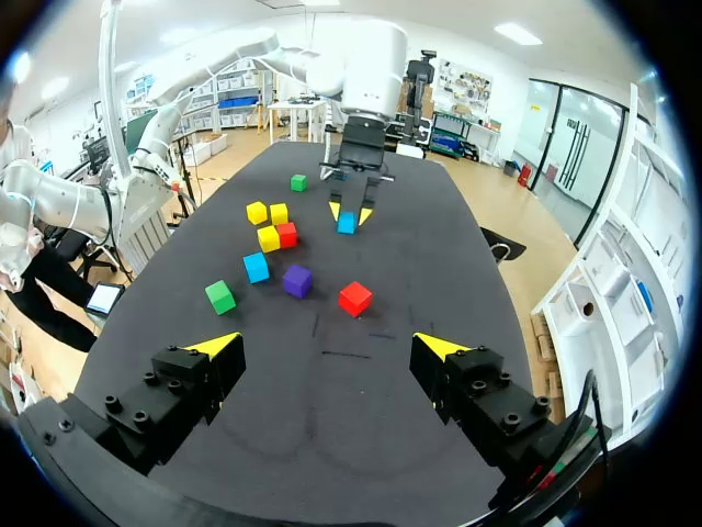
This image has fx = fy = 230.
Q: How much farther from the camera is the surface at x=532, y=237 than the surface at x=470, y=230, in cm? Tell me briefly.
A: 143.0cm farther.
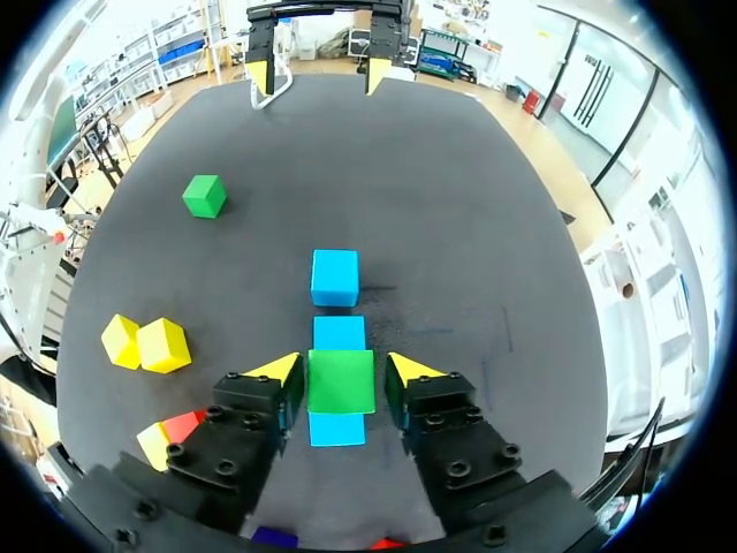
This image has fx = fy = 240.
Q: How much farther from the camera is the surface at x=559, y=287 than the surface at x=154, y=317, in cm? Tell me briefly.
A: 3.5cm farther.
